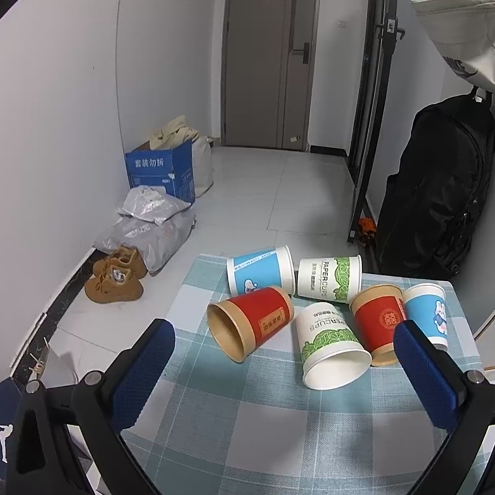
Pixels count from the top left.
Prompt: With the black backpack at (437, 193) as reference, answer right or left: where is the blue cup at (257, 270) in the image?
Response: left

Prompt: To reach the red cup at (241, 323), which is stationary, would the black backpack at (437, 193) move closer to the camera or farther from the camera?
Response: closer

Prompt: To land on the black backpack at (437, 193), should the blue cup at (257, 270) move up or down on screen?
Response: up

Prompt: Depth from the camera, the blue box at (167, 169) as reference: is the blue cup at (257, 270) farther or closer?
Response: closer

